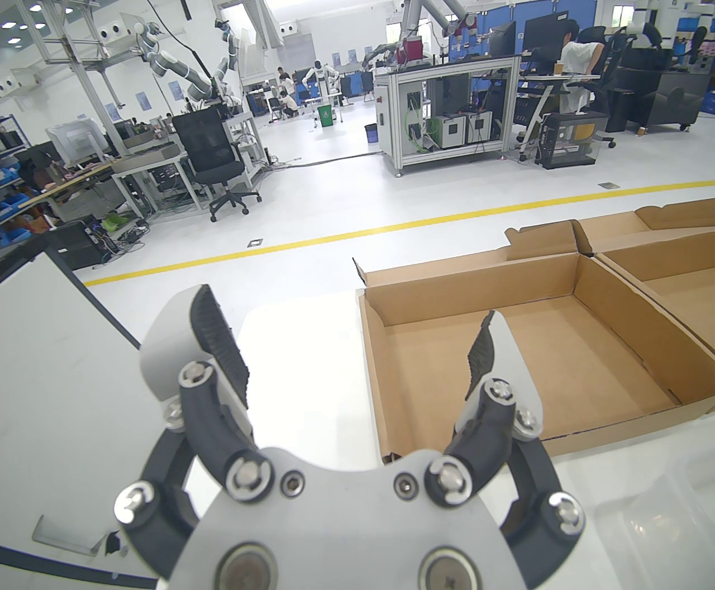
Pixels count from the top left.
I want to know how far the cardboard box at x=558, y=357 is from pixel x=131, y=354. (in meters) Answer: Approx. 0.723 meters.
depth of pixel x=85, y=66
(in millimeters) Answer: Approx. 2818 millimeters.
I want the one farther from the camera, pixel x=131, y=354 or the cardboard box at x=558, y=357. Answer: Pixel x=131, y=354.
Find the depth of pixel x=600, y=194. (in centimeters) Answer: Approx. 201.9 centimeters.
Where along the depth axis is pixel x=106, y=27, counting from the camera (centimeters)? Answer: Approx. 276.5 centimeters.
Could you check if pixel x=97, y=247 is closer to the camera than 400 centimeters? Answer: Yes.
